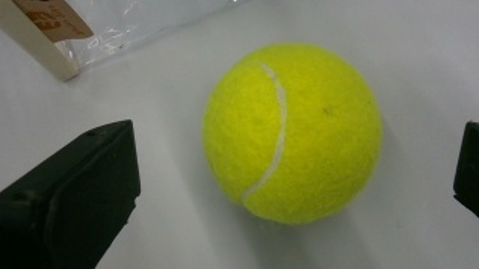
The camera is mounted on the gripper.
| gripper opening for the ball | 5.8 cm. |
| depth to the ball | 9.3 cm. |
